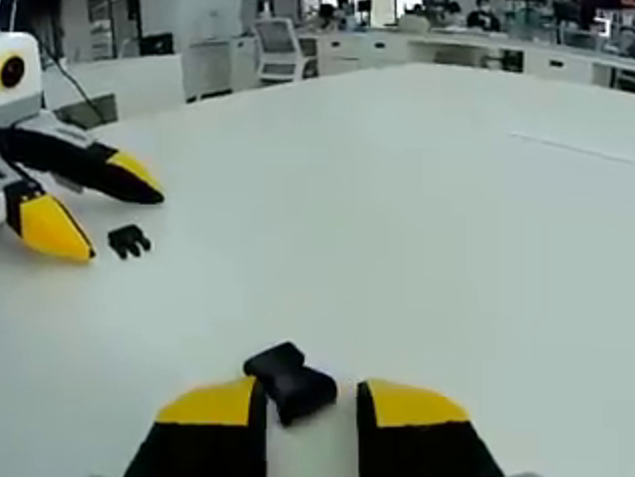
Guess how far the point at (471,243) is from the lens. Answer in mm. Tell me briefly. The estimated depth of the point at (471,243) from the camera is 213 millimeters.
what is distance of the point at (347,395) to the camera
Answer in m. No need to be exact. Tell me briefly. From where the picture was taken, the point at (347,395) is about 0.13 meters away.
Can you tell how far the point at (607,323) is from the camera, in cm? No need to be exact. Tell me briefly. Along the camera's viewing axis, the point at (607,323) is 15 centimeters out.
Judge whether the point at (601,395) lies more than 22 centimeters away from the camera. no
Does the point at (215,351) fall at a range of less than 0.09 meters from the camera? no
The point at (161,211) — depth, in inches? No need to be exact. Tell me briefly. The point at (161,211) appears at a camera distance of 11 inches.
